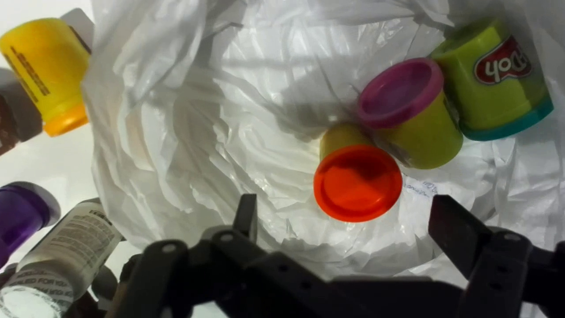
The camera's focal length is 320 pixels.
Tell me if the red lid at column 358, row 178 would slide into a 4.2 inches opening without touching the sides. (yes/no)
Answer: yes
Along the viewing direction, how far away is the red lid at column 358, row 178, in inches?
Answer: ~7.0 inches
